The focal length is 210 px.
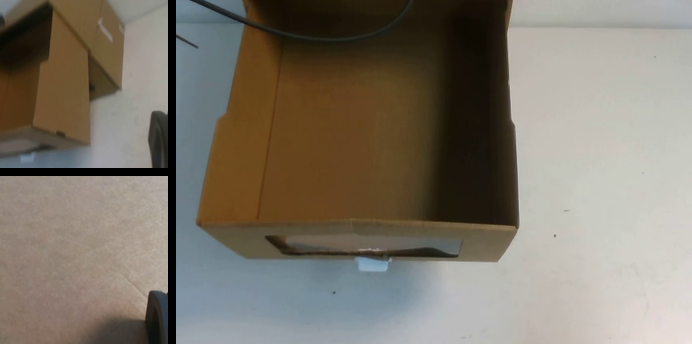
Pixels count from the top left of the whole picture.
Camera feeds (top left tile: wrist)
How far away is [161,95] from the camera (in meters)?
0.43

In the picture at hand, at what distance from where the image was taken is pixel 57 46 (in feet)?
1.12

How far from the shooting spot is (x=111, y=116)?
1.539 ft

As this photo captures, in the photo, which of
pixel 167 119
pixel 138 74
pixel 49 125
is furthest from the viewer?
pixel 138 74

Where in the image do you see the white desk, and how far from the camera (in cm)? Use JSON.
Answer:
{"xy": [150, 70], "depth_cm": 49.8}

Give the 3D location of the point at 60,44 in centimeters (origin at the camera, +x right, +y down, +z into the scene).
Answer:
(-3.8, -6.6, 35.0)

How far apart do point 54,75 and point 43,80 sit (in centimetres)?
2.7

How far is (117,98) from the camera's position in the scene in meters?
0.50

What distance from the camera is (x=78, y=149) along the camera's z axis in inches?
18.06

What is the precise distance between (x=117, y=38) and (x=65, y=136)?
1.143ft

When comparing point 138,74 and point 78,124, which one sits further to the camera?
point 138,74

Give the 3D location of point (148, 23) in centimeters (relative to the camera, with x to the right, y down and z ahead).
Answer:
(18.6, -17.6, 62.4)

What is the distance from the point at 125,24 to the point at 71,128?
44.0cm

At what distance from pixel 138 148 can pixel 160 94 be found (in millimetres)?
122

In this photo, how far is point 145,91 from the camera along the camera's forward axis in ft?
1.52

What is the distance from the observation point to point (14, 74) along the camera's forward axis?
56.1 centimetres

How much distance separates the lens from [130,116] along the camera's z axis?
0.44 meters

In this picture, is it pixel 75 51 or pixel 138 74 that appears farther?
pixel 138 74
